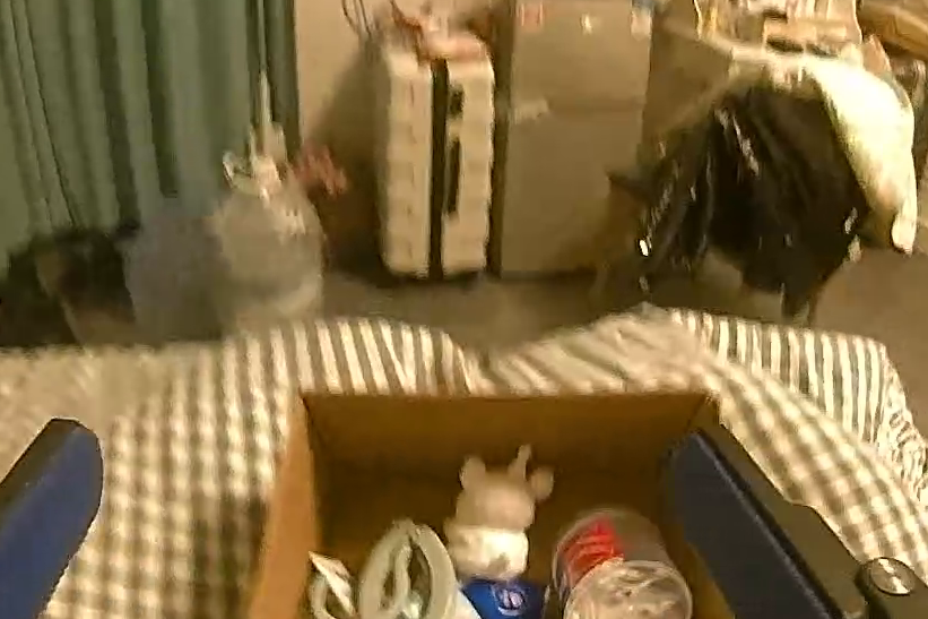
From the camera's viewpoint, the farther of the cardboard box and the white suitcase is the white suitcase.
The width of the white suitcase is 29.3 cm.
The longest side of the white suitcase is approximately 64.1 cm.
